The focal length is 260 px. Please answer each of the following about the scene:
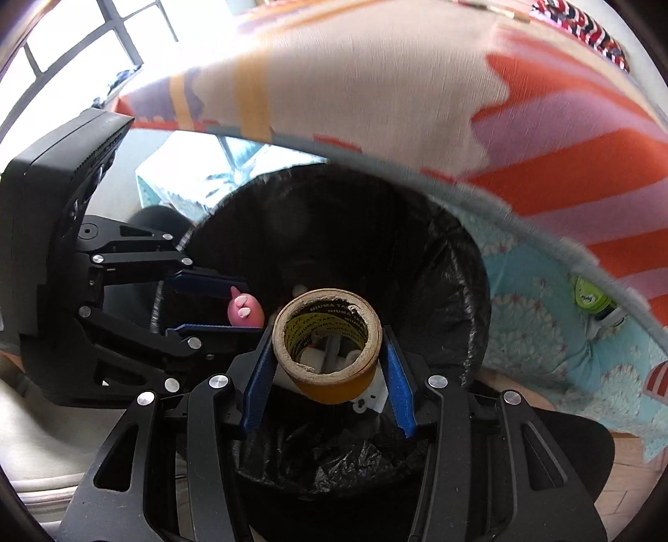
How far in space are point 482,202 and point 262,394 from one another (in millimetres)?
113

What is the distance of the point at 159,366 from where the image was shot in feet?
0.31

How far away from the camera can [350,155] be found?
110mm

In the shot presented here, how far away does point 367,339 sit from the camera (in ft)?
0.37

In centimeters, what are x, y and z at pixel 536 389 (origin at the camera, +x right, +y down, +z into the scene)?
(30.4, 17.5, 26.4)

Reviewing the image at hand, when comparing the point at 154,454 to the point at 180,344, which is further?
the point at 180,344

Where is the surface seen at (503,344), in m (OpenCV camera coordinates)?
(0.214, 0.090, 0.262)

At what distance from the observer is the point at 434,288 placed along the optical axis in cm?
15.8

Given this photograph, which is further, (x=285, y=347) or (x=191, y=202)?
(x=191, y=202)

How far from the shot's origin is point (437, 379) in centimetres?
7.6

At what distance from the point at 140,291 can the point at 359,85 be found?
29.4cm

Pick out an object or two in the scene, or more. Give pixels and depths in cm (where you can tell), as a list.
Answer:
- yellow tape roll [330,355]: 27.1 cm
- window [75,46]
- bin [375,229]: 20.2 cm
- light blue patterned mat [543,334]: 24.1 cm

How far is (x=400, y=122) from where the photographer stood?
8.6cm

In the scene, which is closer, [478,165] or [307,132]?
[478,165]

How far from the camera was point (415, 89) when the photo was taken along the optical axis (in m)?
0.07

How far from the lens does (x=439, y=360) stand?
0.15 m

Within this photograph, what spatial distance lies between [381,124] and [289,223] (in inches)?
5.34

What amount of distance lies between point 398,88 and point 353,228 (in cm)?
14.4
